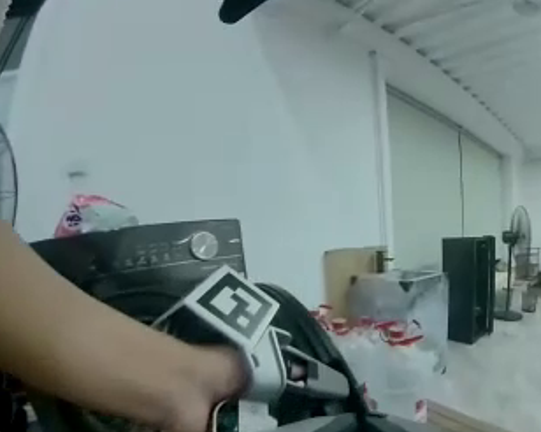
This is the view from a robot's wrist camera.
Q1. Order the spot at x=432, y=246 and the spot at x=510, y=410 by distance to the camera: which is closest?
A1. The spot at x=510, y=410

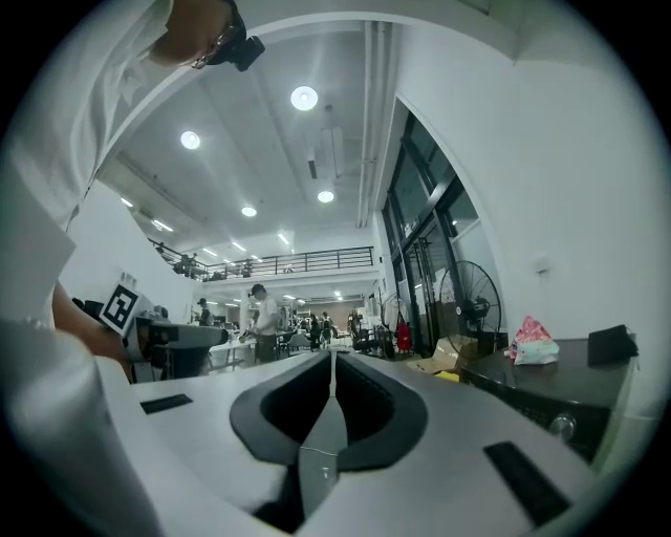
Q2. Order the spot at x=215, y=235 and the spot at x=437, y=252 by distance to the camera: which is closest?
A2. The spot at x=437, y=252

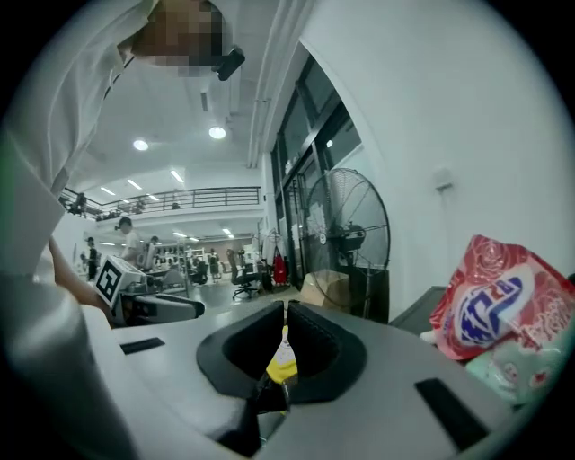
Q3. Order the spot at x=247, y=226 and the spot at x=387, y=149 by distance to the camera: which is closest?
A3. The spot at x=387, y=149

